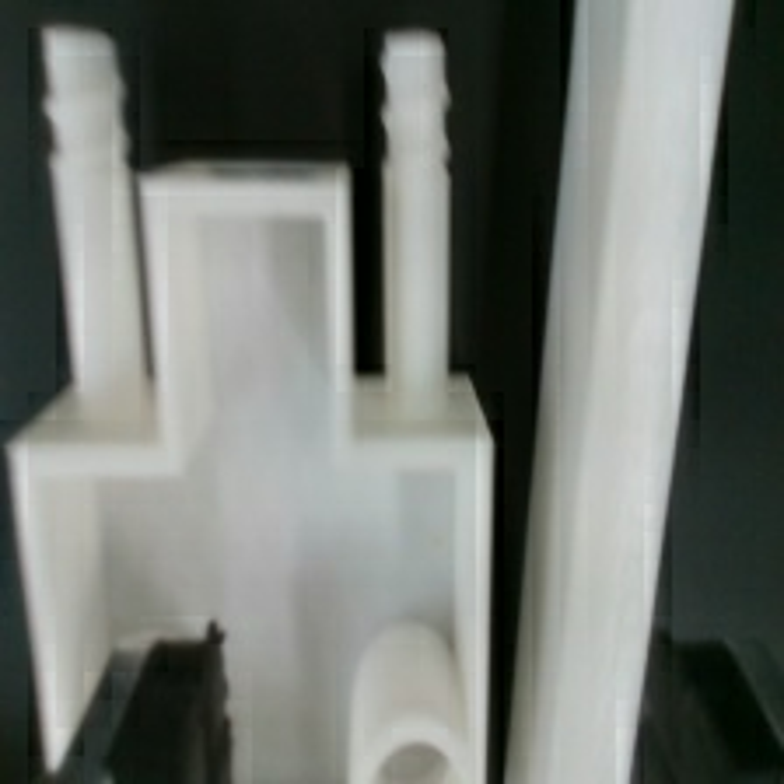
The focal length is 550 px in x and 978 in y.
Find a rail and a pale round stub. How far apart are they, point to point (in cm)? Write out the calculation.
Rail: at (631, 351), depth ≈ 11.7 cm
Pale round stub: at (414, 719), depth ≈ 13.5 cm
Offset in the image plane ≈ 6.7 cm
Depth offset = 13.5 - 11.7 = 1.8 cm
Total distance = √(offset in the image plane² + depth offset²) = √(6.7² + 1.8²) = 6.9 cm
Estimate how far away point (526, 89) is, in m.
0.137
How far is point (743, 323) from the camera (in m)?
0.150
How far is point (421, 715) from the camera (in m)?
0.136
